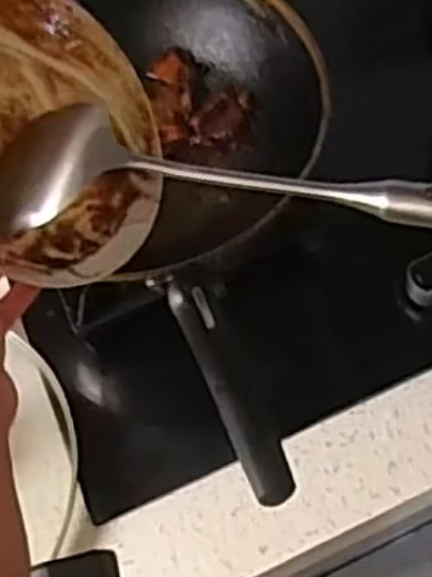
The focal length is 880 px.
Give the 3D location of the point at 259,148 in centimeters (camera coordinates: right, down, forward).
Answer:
(3.7, -12.0, 74.6)

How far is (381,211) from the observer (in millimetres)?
454

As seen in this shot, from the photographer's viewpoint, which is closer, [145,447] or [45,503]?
[45,503]

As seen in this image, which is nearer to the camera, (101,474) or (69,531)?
(69,531)

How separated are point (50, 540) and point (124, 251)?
0.255 m

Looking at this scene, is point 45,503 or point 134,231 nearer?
point 134,231

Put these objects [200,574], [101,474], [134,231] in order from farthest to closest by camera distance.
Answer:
[101,474] → [200,574] → [134,231]

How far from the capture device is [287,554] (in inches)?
26.93

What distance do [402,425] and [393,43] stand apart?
1.469 feet

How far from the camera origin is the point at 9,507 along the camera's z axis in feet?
1.415

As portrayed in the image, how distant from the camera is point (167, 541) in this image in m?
0.693

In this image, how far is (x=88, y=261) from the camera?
1.839 feet

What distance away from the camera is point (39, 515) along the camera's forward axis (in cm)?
70.6

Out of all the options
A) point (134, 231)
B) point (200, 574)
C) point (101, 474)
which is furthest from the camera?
point (101, 474)

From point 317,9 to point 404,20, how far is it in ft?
0.320

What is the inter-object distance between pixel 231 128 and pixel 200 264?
188mm

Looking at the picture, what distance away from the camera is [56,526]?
2.291 ft

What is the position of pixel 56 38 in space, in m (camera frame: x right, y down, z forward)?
(-0.107, -0.169, 0.589)

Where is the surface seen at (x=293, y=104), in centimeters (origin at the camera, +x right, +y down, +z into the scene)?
(6.8, -16.1, 75.7)

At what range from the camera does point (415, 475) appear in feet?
2.293

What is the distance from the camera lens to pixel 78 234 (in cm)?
57.8

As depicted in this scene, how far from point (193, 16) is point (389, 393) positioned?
1.231 feet
